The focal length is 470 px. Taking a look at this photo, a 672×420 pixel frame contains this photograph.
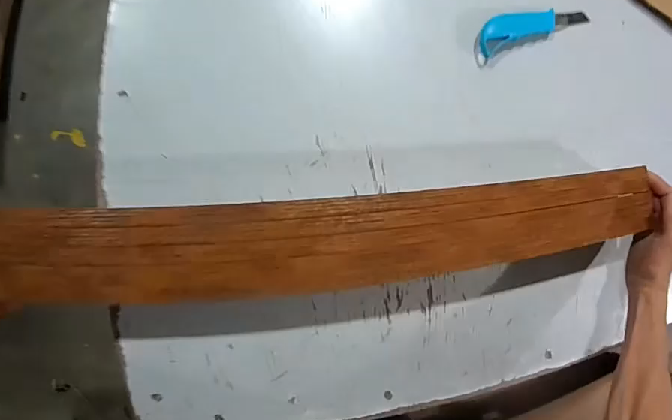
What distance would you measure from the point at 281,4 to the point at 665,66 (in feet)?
1.88

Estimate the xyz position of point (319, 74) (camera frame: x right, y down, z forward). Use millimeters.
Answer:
(-20, -133, 456)

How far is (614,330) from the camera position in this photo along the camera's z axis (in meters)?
0.53

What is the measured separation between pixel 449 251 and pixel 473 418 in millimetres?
1078

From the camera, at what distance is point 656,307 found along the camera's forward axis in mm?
429

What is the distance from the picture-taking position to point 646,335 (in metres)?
0.41

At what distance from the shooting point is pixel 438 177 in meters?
0.48

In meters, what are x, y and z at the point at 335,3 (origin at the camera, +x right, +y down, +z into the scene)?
(-0.010, -0.217, 0.467)

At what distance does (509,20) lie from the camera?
0.49 meters

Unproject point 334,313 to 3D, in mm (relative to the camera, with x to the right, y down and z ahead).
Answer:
(-5, 102, 461)

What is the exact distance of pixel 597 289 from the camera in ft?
1.73

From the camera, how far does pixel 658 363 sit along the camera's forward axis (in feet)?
1.28

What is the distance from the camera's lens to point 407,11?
1.572 feet

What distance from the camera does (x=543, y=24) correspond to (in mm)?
500
